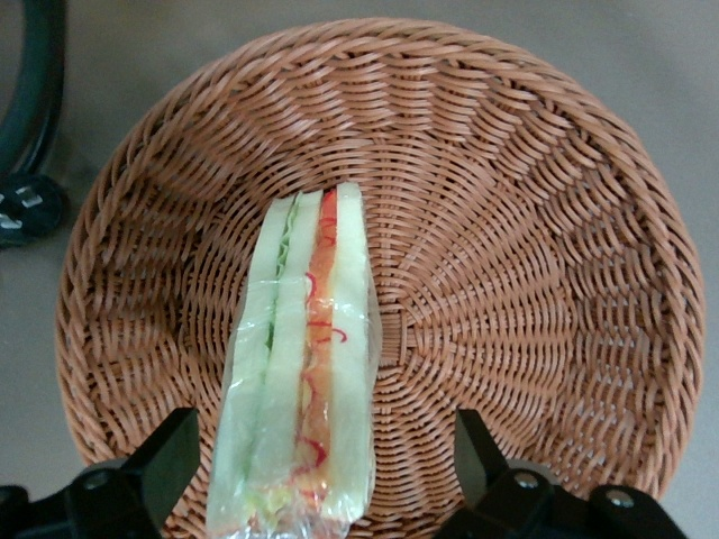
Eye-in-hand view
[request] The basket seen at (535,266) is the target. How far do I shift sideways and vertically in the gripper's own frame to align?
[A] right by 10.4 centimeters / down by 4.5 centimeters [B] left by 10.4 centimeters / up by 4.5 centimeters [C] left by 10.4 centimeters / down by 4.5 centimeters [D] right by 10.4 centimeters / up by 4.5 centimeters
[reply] [D]
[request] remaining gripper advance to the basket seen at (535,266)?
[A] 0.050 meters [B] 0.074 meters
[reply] [B]
